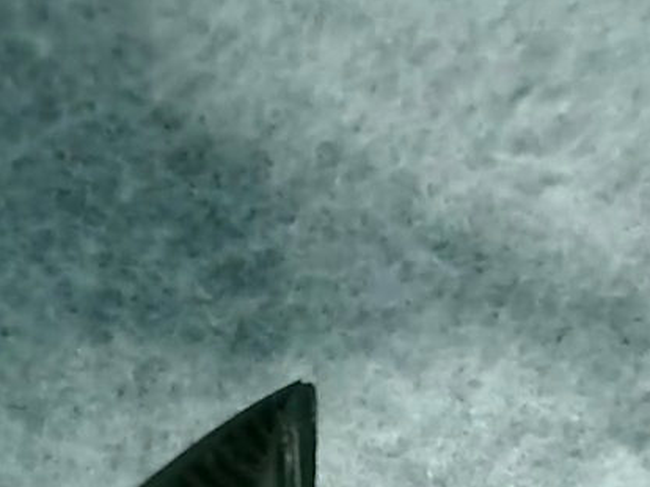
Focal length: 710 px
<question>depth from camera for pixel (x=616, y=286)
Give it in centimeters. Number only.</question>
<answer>12.5</answer>
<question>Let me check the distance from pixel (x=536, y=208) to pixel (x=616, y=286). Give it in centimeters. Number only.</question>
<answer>2.1</answer>
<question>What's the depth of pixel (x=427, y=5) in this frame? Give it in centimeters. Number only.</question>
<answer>11.6</answer>
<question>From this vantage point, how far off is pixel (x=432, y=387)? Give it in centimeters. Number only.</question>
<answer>13.1</answer>
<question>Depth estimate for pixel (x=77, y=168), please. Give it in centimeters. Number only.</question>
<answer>12.6</answer>
